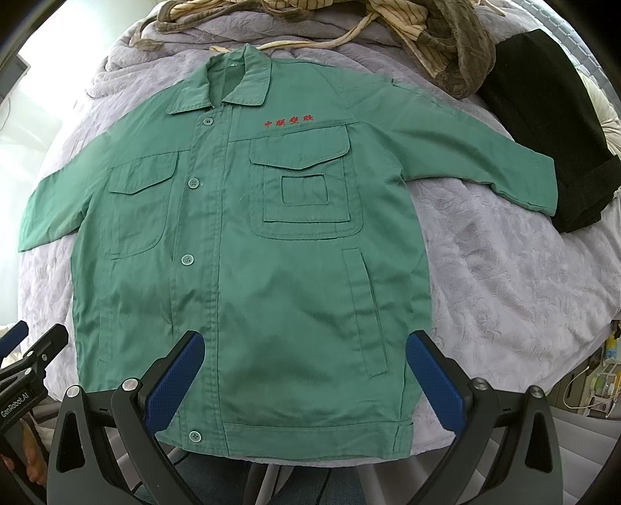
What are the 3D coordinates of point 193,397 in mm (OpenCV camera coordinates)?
(-132, 161, 229)

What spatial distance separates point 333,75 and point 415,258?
13.00 inches

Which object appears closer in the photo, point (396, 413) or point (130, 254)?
point (396, 413)

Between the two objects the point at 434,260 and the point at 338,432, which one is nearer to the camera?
the point at 338,432

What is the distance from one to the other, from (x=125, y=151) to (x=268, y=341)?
41.5 cm

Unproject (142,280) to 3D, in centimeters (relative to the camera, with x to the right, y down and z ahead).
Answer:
(-21.5, 2.2, 26.1)

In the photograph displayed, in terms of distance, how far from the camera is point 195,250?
0.903 feet

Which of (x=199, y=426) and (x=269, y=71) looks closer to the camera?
(x=199, y=426)

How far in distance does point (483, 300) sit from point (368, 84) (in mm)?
377

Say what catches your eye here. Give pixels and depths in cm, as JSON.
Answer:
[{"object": "red embroidery", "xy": [288, 121], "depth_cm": 30.7}, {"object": "bedspread", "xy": [505, 272], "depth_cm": 24.6}]

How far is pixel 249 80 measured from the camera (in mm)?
325

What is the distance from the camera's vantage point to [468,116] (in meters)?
0.302

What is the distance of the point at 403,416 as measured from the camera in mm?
210

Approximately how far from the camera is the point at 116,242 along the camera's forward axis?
27.6cm

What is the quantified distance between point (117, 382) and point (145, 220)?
9.59 inches

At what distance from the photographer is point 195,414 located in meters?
0.222

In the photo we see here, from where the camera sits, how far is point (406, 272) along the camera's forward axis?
0.778 ft

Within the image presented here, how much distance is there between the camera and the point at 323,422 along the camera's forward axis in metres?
0.216
